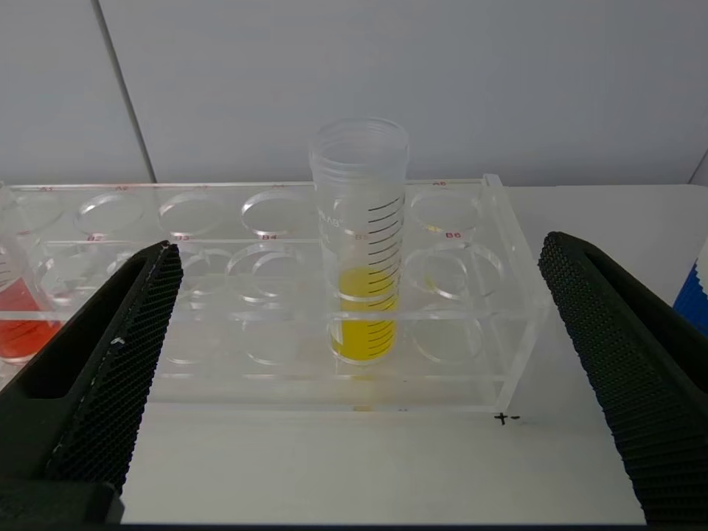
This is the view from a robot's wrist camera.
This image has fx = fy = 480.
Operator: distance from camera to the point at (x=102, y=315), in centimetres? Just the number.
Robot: 9.2
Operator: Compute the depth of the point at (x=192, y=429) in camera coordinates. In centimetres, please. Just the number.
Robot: 20.4
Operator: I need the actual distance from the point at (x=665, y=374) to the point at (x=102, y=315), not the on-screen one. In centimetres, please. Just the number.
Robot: 10.2
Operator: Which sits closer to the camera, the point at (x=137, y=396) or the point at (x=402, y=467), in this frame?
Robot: point at (x=137, y=396)
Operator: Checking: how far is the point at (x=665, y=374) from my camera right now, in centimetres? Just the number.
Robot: 8.2
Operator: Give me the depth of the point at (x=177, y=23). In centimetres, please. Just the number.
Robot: 27.5
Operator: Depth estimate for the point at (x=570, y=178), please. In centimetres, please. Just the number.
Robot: 36.1
